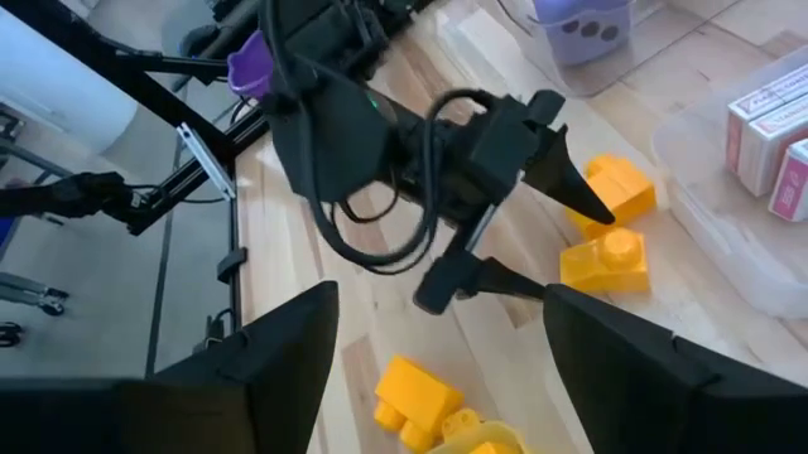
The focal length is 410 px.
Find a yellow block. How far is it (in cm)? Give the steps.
Location: (419, 399)
Endpoints: (395, 430), (431, 375)
Apparent size = sqrt((431 - 395)**2 + (430 - 375)**2) = 66 px
Real size ~ 5.8 cm
Distance from the camera = focal length * real size / apparent size = 410 * 5.8 / 66 = 36.0 cm
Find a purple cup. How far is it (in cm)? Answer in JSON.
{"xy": [250, 61], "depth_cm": 64.1}
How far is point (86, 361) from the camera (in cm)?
242.9
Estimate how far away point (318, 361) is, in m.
0.089
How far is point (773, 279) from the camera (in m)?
0.277
